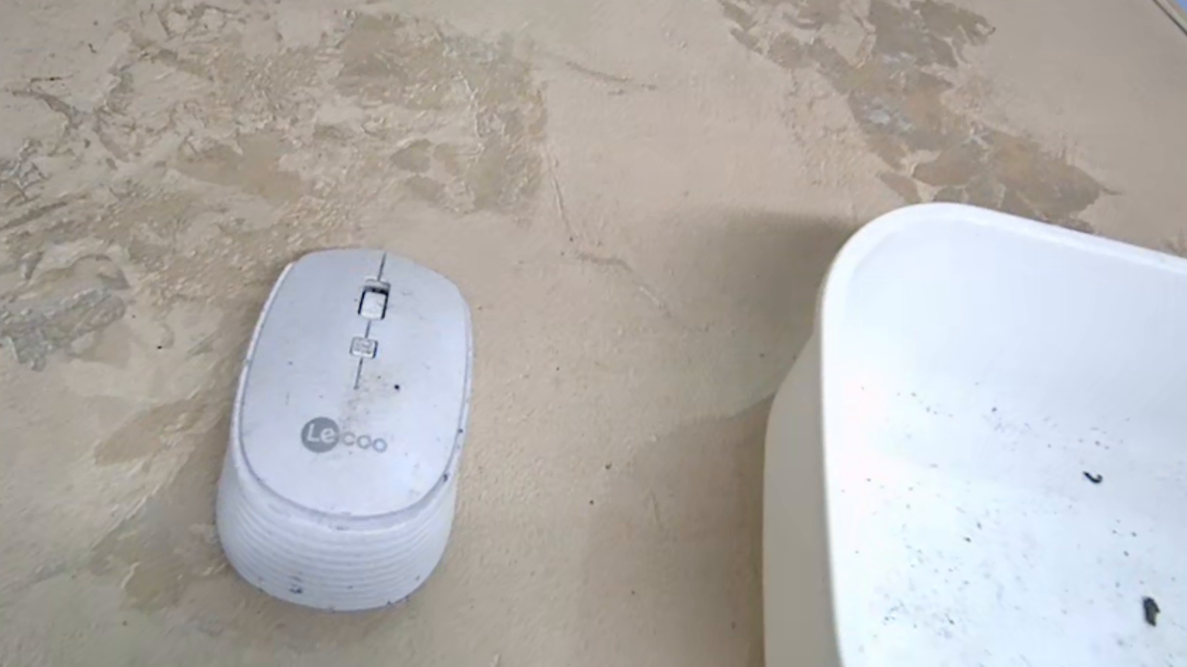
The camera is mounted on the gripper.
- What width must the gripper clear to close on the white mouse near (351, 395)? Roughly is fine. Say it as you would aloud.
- Five centimetres.
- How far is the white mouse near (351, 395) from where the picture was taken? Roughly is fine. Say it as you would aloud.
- Twenty-three centimetres.
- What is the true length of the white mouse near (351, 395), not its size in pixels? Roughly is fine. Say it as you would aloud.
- Nine centimetres.
